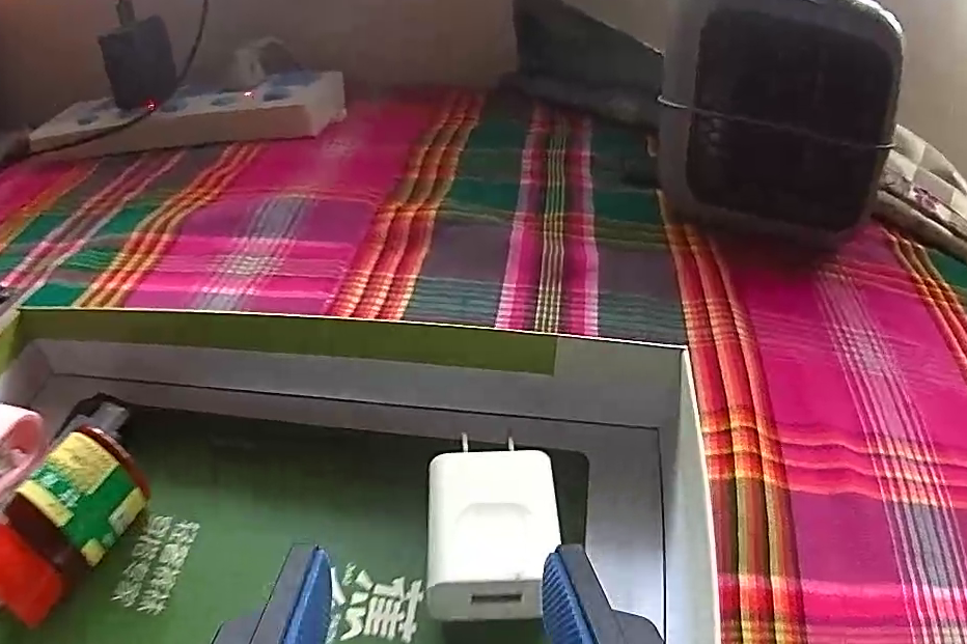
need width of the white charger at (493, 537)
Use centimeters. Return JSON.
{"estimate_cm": 3.2}
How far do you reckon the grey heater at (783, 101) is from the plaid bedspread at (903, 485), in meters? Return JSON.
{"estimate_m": 0.173}
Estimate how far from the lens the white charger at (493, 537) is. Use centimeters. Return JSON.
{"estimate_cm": 14.9}
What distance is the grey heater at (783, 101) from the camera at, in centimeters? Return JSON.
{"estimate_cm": 23.1}
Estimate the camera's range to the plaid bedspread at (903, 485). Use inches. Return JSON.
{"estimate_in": 6.9}
